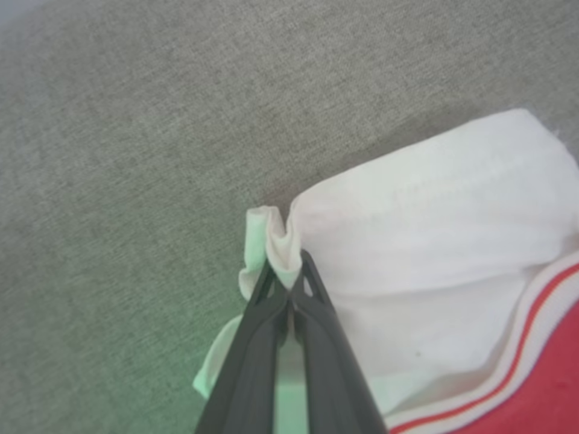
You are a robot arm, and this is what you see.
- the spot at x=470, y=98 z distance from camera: 11.9 centimeters
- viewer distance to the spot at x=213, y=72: 12.3 centimeters
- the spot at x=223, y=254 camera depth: 12.0 centimeters
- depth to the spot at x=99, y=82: 12.5 centimeters
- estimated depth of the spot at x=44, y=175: 12.4 centimeters
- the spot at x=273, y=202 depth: 12.0 centimeters
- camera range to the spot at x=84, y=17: 12.8 centimeters
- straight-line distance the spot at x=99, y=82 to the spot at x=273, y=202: 9.2 centimeters
